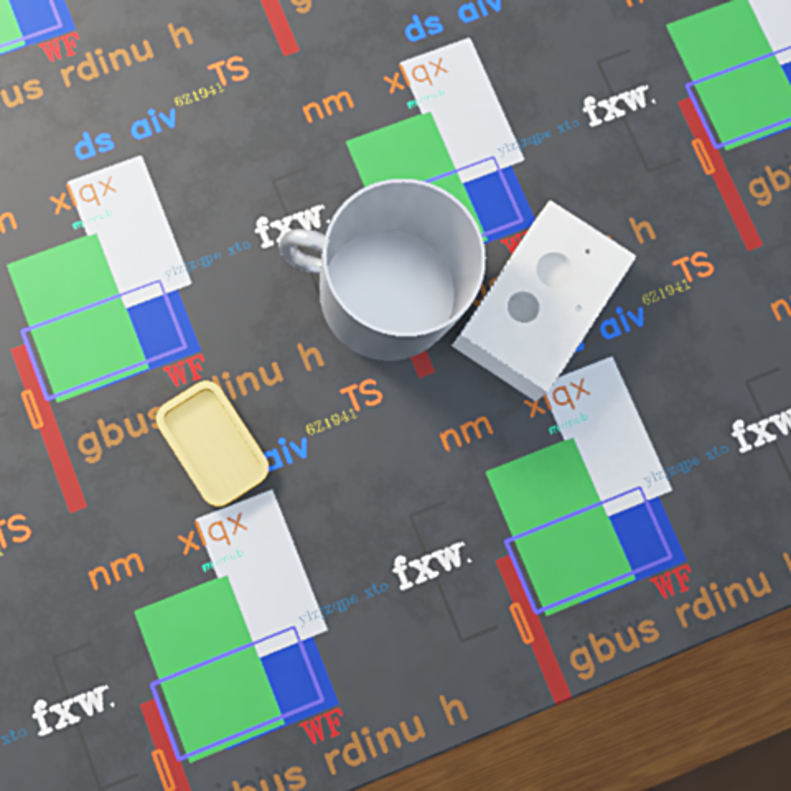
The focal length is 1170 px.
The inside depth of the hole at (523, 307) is 20 millimeters.
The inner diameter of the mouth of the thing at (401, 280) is 91 millimeters.
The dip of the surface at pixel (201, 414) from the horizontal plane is 0 degrees.
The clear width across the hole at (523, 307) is 20 millimeters.
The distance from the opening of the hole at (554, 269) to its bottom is 9 millimeters.
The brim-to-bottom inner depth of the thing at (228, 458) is 8 millimeters.
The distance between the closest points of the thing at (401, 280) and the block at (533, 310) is 7 millimeters.
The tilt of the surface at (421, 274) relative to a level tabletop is 0 degrees.
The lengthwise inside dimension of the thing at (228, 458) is 64 millimeters.
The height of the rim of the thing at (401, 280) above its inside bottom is 81 millimeters.
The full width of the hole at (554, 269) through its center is 24 millimeters.
